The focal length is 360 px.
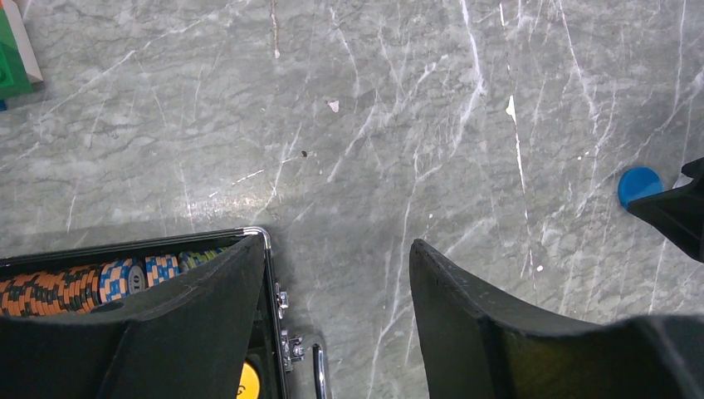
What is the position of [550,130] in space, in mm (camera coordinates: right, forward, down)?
(203, 363, -73)

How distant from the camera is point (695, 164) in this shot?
351mm

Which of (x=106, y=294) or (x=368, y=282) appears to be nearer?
(x=106, y=294)

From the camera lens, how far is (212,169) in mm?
309

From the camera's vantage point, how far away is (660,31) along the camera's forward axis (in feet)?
1.27

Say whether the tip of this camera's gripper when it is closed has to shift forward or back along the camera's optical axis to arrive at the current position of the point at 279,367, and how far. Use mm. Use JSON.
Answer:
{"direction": "forward", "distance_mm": 128}

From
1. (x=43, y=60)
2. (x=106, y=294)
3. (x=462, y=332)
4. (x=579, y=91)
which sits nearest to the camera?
(x=462, y=332)

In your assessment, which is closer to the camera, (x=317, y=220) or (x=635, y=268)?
(x=317, y=220)

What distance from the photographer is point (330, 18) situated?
0.33m

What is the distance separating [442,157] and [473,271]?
0.375 ft

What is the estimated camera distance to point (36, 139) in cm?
28.6

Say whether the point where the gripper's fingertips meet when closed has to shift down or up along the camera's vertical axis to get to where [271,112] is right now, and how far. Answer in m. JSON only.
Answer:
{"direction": "up", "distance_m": 0.096}

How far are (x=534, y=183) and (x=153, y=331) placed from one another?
0.37m

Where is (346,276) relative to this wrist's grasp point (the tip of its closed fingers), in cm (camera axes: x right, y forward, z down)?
(0.2, 17.7, 5.0)

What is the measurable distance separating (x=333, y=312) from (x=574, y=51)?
1.183ft

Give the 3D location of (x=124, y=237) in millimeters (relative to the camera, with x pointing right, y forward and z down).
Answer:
(-188, 296, 30)

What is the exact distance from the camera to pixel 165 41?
0.30 m

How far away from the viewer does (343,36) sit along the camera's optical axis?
32.9cm

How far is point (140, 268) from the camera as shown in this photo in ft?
0.85

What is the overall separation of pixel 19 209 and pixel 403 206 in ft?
1.04

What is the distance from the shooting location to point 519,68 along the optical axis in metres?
0.36

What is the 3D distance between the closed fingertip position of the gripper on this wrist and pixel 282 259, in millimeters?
180

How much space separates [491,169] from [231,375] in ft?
1.02

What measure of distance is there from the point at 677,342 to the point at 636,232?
443mm

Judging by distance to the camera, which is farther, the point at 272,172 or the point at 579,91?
the point at 579,91

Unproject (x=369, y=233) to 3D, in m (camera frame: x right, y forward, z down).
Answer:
(0.017, 0.331, 0.029)

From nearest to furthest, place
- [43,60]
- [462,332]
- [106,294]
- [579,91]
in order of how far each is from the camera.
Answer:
[462,332]
[106,294]
[43,60]
[579,91]
